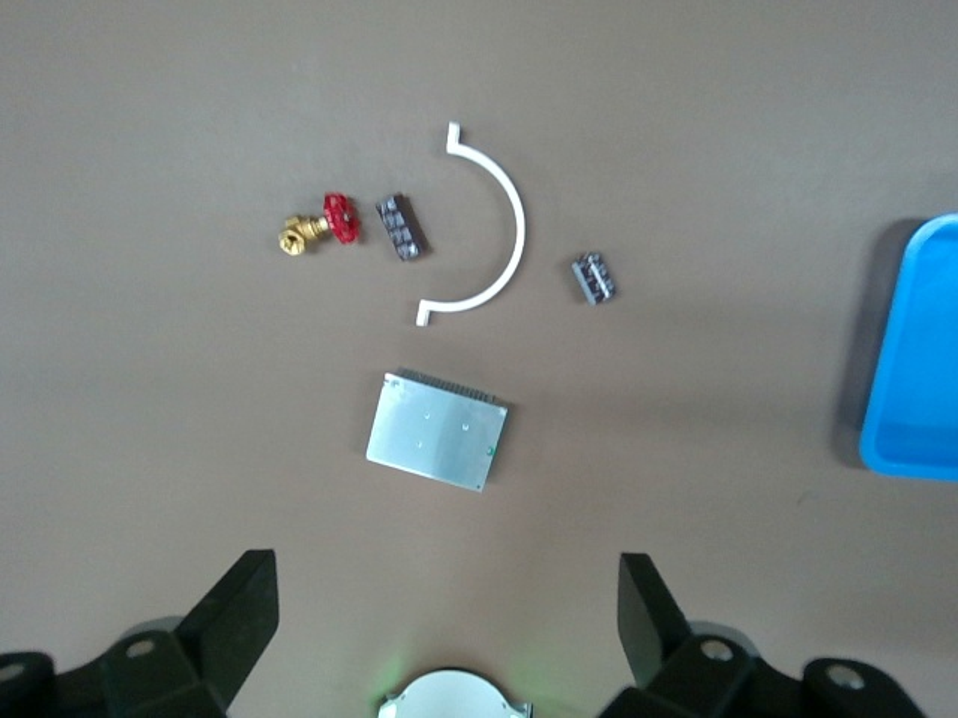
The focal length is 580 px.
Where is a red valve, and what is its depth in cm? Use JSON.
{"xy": [340, 216], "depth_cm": 55.8}
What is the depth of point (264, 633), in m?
0.14
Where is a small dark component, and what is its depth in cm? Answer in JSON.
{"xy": [397, 216], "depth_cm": 57.0}
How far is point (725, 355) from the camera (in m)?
0.61
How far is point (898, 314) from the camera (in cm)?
55.5
